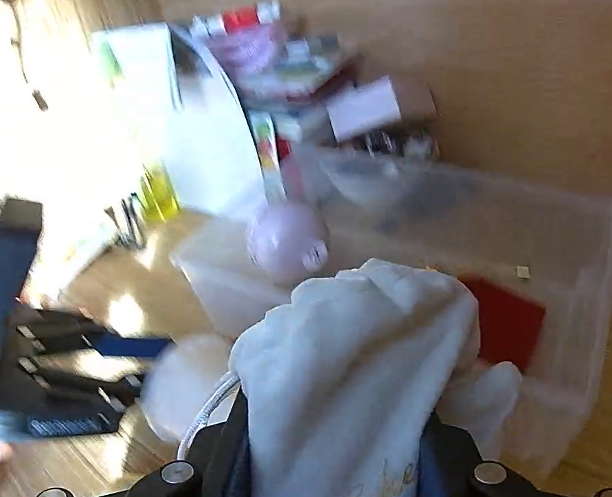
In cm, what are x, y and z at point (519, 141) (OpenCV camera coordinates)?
(19.1, -10.1, 34.4)

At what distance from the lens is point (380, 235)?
1.188 ft

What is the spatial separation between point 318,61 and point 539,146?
0.688 ft

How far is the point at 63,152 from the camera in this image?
439 millimetres

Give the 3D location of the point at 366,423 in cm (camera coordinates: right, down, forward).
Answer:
(1.4, 4.0, 9.1)

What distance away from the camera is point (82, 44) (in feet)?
1.372

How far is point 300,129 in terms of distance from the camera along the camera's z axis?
35.9 centimetres

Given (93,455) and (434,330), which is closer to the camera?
(434,330)

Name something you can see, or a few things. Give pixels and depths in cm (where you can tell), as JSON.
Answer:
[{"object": "clear plastic bin", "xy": [592, 271]}, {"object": "white drawstring pouch", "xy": [357, 402], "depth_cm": 9.4}]

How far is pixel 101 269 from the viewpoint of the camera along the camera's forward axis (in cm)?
42.3

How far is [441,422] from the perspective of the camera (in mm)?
90

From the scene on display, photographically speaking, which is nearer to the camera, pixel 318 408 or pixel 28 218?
pixel 318 408

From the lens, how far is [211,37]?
380 mm

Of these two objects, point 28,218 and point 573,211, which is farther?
point 573,211

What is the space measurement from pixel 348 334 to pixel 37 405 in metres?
0.157

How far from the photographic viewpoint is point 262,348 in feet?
0.347

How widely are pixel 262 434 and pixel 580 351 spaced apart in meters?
0.225

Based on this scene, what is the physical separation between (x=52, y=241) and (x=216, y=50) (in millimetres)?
276
